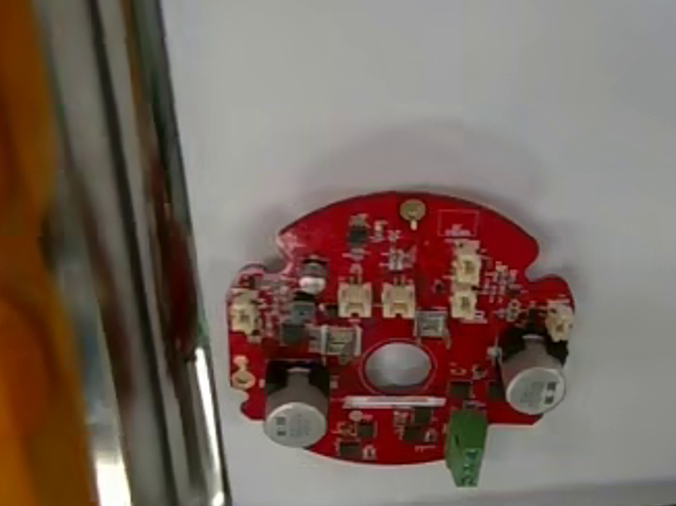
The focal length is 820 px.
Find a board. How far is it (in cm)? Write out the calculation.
Pixel: (399, 330)
Endpoints: (228, 293), (565, 364)
Size in pixels = sqrt((565 - 228)^2 + (364 - 293)^2) = 344 px
Actual size: about 8.8 cm
Distance = focal length * actual size / size in pixels = 820 * 8.8 / 344 = 21.0 cm
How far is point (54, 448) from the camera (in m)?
0.233
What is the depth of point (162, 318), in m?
0.214
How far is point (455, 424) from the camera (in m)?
0.229
